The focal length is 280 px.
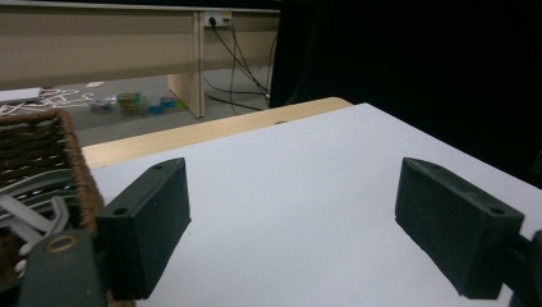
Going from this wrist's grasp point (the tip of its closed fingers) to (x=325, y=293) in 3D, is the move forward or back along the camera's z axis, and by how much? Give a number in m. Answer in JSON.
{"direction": "forward", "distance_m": 0.168}

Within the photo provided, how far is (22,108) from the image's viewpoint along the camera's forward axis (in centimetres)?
174.0

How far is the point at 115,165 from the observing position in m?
0.40

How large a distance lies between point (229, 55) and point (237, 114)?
1.296ft

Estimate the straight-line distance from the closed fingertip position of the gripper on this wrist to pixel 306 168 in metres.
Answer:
0.35

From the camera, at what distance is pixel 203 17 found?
5.002 ft

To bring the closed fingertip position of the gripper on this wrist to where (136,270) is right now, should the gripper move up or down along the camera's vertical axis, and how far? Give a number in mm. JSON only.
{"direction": "down", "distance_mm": 21}

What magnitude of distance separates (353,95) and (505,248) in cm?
131.5

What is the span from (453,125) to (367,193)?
74.4cm

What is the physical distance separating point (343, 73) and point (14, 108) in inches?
78.74

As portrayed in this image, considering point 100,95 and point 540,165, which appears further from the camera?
point 100,95

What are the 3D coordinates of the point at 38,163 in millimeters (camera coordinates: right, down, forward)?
(-241, 10, 286)

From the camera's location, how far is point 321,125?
1.939 ft

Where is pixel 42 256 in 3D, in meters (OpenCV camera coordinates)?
(-0.046, 0.021, 0.056)

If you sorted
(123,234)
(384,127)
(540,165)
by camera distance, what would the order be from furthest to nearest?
(384,127)
(540,165)
(123,234)

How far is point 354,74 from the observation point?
1.27 meters

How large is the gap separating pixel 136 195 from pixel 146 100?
2153 mm

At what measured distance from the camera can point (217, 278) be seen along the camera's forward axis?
28.0 centimetres

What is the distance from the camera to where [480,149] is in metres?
0.91

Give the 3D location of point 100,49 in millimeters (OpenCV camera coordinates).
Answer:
(-857, -526, 1382)

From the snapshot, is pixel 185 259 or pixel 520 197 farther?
pixel 520 197

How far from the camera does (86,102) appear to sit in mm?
1903

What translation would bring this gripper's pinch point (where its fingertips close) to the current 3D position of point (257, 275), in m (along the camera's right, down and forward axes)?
(-0.024, 0.119, 0.175)

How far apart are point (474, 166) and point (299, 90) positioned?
3.683 feet

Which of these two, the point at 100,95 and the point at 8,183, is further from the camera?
the point at 100,95

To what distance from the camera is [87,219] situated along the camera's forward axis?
0.569ft

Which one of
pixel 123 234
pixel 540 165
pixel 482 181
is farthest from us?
pixel 482 181
